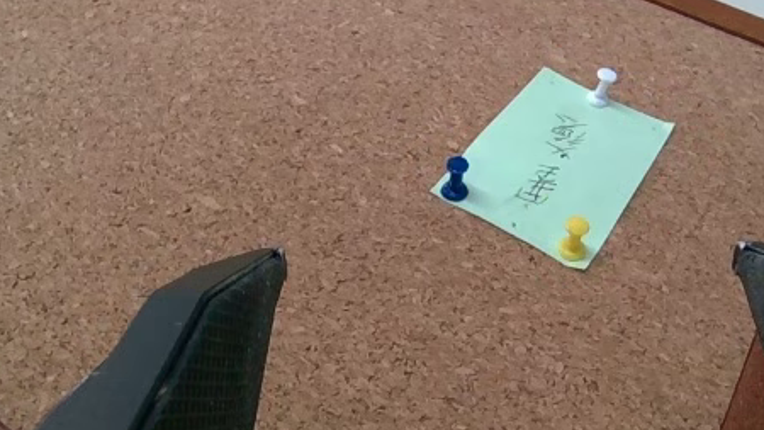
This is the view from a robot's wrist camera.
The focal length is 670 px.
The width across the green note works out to 2.0 in.
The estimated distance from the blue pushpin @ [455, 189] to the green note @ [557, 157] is 1.5 in.
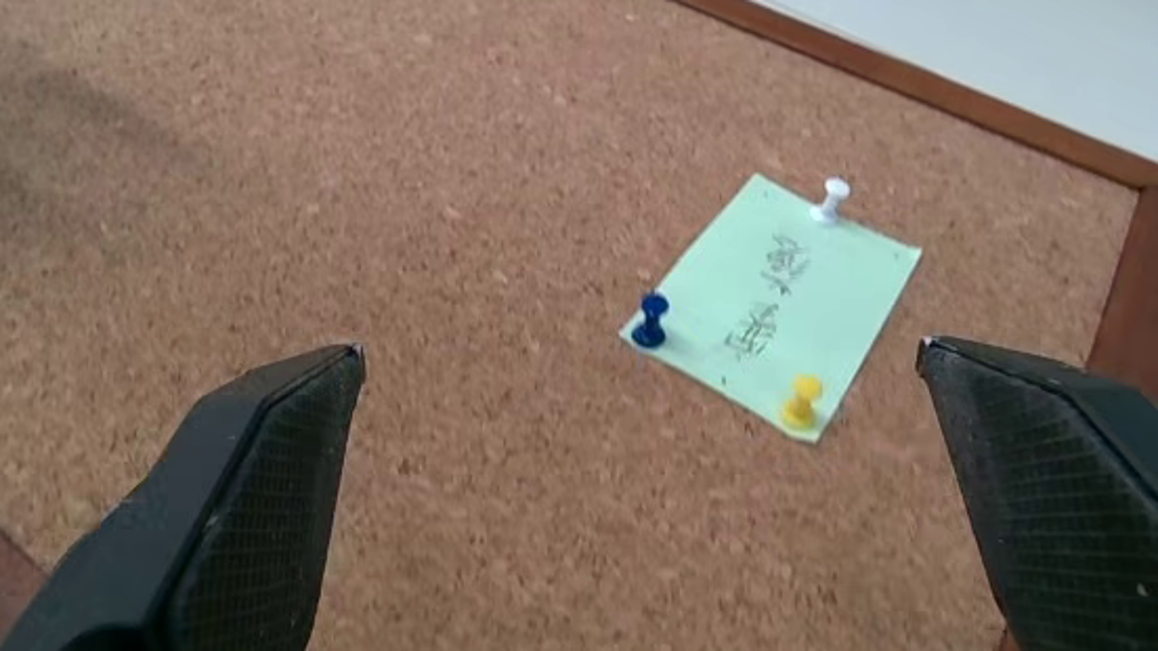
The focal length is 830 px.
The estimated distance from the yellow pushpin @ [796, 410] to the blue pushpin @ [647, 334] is 1.5 in.
